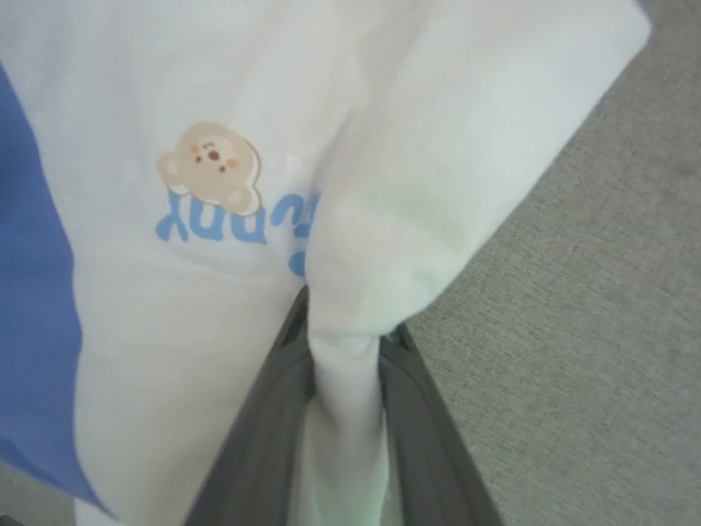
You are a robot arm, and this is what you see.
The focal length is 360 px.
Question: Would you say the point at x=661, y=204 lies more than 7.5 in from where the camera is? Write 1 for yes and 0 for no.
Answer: 0

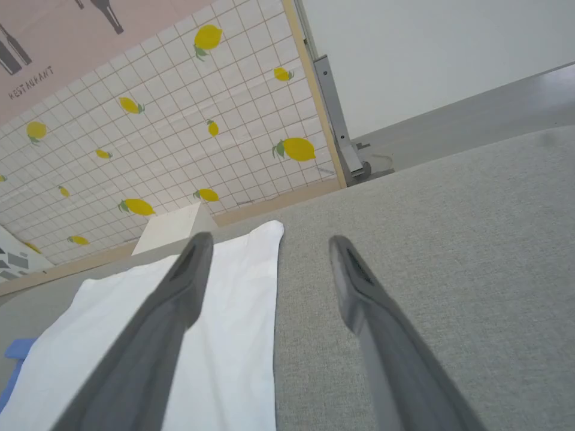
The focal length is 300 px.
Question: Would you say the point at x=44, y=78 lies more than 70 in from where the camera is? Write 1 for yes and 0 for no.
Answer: 0

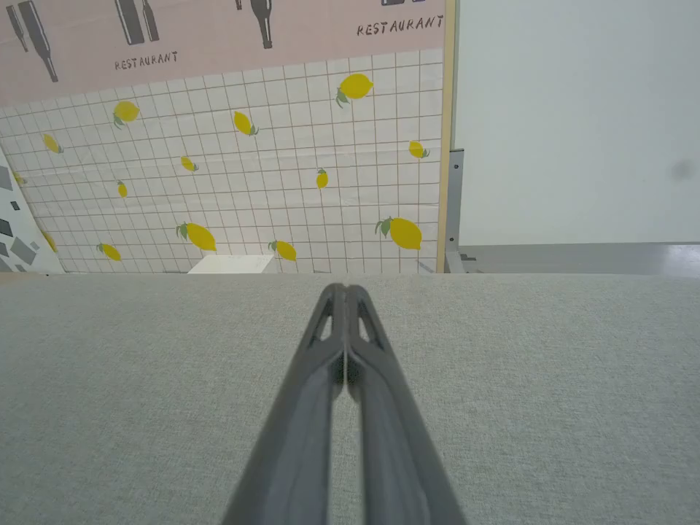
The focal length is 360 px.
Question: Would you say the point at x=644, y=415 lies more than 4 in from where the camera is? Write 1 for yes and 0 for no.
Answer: 1

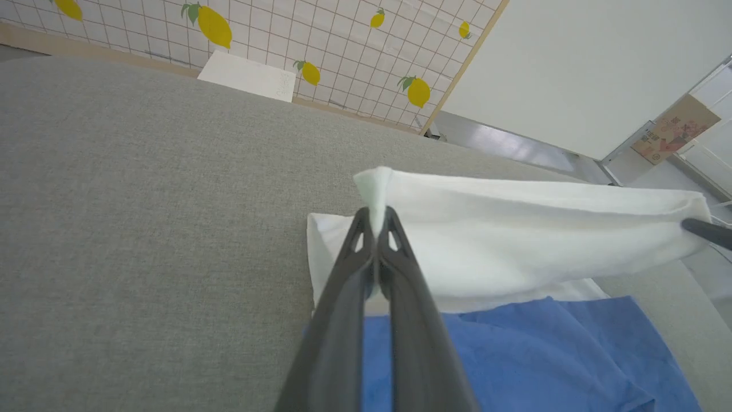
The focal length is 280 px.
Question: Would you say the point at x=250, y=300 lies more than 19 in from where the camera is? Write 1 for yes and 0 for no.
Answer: 0

